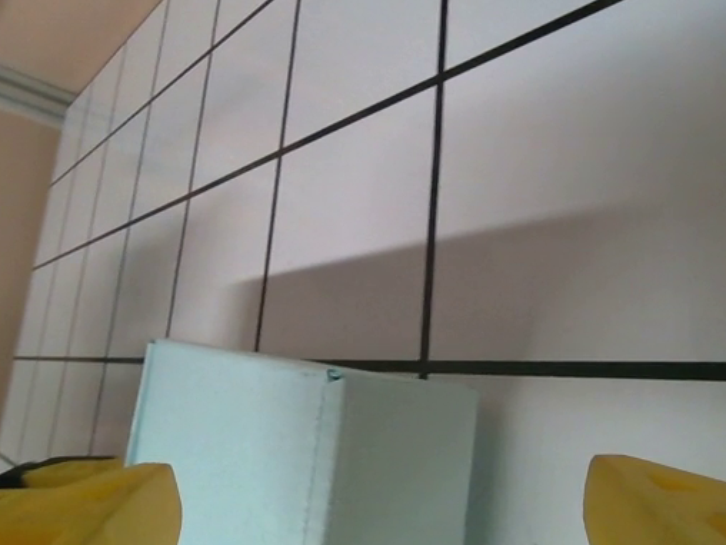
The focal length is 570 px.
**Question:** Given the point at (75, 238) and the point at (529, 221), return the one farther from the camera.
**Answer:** the point at (75, 238)

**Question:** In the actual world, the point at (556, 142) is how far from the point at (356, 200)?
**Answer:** around 85 mm

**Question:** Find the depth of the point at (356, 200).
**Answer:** around 220 mm

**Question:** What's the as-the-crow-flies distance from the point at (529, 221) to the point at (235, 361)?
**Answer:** around 95 mm

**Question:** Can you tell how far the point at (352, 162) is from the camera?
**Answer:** around 227 mm

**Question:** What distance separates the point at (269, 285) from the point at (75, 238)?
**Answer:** around 358 mm

